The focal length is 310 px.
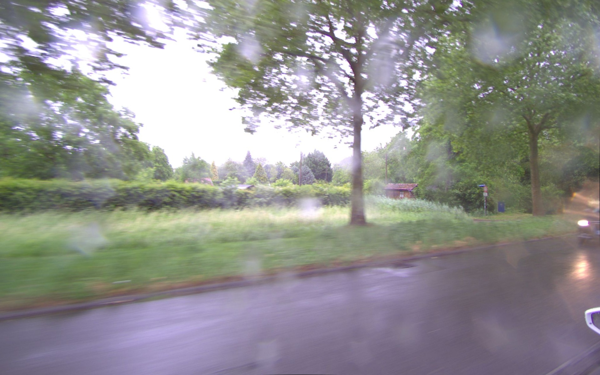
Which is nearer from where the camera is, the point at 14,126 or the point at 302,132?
the point at 302,132

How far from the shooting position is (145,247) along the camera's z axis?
1261 centimetres

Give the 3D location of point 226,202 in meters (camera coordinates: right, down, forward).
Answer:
(-6.04, 1.01, 24.38)

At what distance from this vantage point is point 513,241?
9.97m

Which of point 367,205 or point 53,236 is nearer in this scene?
point 53,236

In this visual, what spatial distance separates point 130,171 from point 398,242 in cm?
2159

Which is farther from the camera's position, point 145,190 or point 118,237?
point 145,190

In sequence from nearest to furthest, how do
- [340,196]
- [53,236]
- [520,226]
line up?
[520,226], [53,236], [340,196]

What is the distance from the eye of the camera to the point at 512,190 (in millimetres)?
36153

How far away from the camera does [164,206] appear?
2060cm

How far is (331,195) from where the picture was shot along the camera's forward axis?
31.1 metres

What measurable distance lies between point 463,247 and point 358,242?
3.11 m

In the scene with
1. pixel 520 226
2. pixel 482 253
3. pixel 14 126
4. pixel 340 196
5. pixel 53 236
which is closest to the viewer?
pixel 482 253

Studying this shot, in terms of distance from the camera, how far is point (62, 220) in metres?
14.5

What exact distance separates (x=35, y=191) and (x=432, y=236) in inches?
796

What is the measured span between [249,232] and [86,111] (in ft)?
50.4

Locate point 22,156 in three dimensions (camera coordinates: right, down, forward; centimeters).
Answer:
(-1759, -202, 1930)

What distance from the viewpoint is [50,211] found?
16424mm

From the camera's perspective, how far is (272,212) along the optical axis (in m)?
22.6

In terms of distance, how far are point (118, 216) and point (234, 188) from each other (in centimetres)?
841

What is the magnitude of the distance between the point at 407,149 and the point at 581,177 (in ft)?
91.4

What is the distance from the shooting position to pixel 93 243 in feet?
40.4

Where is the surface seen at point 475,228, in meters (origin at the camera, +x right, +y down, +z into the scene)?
(5.20, 1.11, 9.24)
